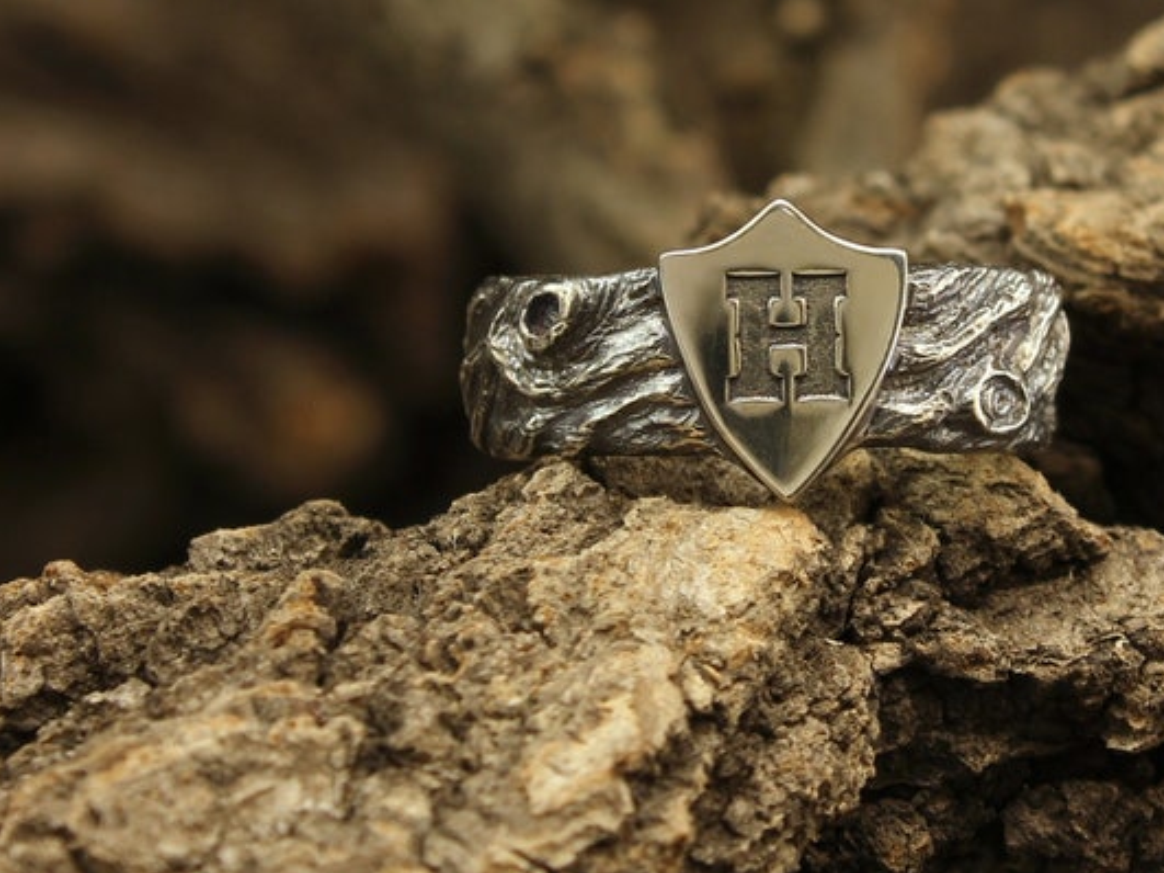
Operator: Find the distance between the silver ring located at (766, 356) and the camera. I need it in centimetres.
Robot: 11.3
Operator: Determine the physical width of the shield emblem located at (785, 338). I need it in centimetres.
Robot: 0.8
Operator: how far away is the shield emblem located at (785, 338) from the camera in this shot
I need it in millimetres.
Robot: 113
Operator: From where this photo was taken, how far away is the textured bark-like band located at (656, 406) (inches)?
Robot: 4.5
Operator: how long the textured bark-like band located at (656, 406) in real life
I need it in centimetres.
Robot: 2.1
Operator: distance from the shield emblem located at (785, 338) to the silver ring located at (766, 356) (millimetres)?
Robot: 1
